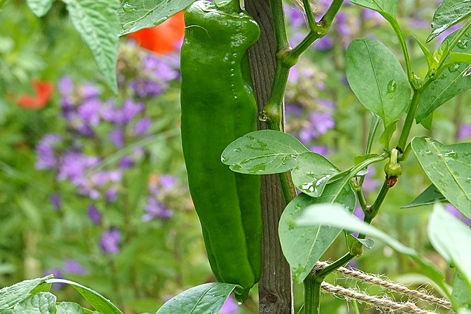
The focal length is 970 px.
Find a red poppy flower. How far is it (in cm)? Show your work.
Position in the image: (162, 35)
Edges: (138, 44), (184, 26)
Size in the image = sqrt((184 - 138)**2 + (44 - 26)**2) = 49 px
Real size ~ 5.8 cm
Depth = focal length * real size / size in the image = 970 * 5.8 / 49 = 114.8 cm
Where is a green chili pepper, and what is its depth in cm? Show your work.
Position in the image: (214, 131)
Edges: (208, 1), (239, 299)
Size in the image = sqrt((239 - 208)**2 + (299 - 1)**2) = 300 px
Real size ~ 15.1 cm
Depth = focal length * real size / size in the image = 970 * 15.1 / 300 = 48.8 cm
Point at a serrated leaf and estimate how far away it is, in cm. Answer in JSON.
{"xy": [79, 0], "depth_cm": 35.8}
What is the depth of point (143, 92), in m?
1.01
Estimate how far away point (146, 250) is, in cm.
100.0
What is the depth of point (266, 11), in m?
0.49
